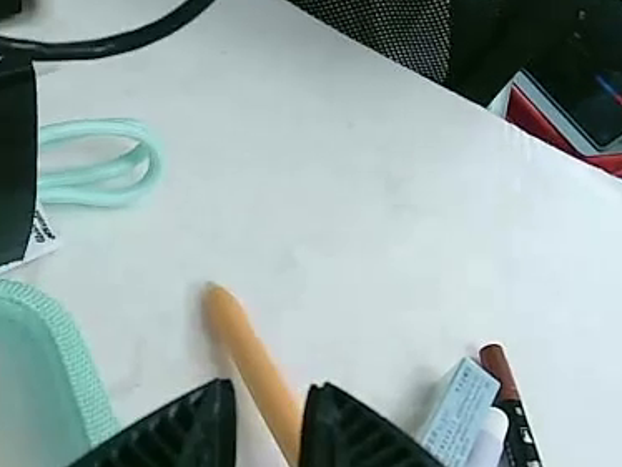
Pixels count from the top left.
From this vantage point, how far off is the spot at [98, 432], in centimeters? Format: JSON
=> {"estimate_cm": 18.8}
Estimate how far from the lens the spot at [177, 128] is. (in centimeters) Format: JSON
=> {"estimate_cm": 28.5}
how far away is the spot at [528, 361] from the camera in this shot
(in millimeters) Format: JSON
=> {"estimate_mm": 295}
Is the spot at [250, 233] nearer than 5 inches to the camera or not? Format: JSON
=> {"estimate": false}
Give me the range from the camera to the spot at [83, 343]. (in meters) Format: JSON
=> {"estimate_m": 0.205}
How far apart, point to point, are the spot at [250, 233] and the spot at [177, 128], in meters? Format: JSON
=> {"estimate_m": 0.052}
